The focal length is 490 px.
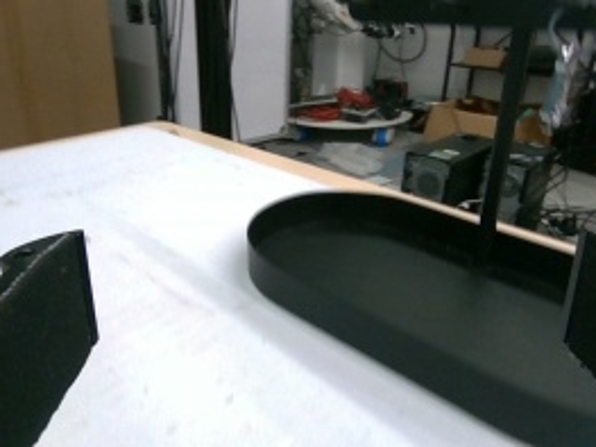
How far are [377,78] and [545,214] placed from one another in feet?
6.437

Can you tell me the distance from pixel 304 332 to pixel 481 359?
0.101 m

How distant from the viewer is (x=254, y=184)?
0.531m

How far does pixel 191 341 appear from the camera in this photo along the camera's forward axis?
0.939 ft

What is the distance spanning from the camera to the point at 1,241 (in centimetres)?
39.4

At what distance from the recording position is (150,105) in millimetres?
2417

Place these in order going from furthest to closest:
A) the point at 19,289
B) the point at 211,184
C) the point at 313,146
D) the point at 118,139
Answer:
the point at 313,146
the point at 118,139
the point at 211,184
the point at 19,289

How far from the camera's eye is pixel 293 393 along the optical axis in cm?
25.1

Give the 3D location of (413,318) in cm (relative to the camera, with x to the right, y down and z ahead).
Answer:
(7.2, 6.0, 31.2)

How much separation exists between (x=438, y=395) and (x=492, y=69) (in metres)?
2.886

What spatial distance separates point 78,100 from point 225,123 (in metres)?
0.787

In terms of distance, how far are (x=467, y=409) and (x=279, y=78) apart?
2.795 meters

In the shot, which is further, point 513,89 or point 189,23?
point 189,23

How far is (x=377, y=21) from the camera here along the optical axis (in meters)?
0.346

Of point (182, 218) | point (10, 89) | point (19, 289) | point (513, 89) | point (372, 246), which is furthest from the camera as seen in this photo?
point (10, 89)

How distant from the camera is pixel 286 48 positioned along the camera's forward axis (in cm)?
283.6

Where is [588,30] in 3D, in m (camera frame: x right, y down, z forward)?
(0.152, -0.101, 0.266)

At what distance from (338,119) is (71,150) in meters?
2.411

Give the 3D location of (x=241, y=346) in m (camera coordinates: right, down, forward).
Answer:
(-0.033, 0.071, 0.285)

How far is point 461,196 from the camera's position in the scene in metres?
1.690

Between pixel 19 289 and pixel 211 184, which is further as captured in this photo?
pixel 211 184

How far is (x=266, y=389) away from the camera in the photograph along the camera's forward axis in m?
0.254

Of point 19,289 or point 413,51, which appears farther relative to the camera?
point 413,51
